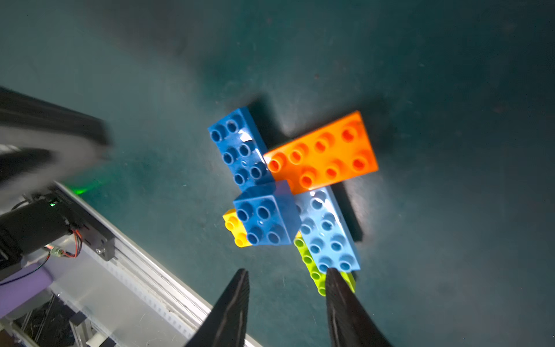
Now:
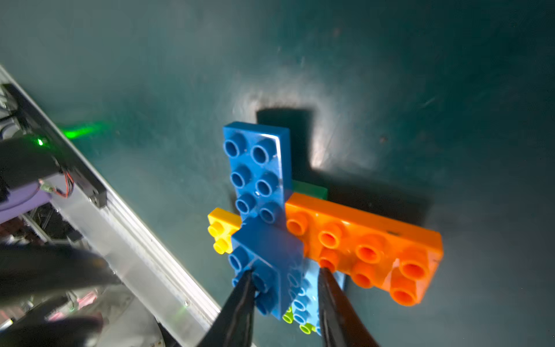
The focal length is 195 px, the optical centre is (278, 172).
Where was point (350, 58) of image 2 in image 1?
[281, 33]
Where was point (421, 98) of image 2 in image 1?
[327, 40]
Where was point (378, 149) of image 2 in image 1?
[316, 85]
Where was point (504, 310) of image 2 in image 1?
[443, 173]
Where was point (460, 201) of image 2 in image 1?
[377, 98]
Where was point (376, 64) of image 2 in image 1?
[296, 31]
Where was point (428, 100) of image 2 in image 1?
[331, 40]
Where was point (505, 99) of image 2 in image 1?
[369, 23]
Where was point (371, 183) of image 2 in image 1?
[321, 113]
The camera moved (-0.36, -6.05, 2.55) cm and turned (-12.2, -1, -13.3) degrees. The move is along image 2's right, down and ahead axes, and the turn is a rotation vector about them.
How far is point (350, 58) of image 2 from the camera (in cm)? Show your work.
Same point in image 1: (281, 33)
Lens distortion: small, but non-square pixels can throw off triangulation
Estimated depth ≈ 7.8 cm
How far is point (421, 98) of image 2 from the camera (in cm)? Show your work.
Same point in image 1: (327, 40)
Lens distortion: small, but non-square pixels can throw off triangulation
Estimated depth ≈ 7.2 cm
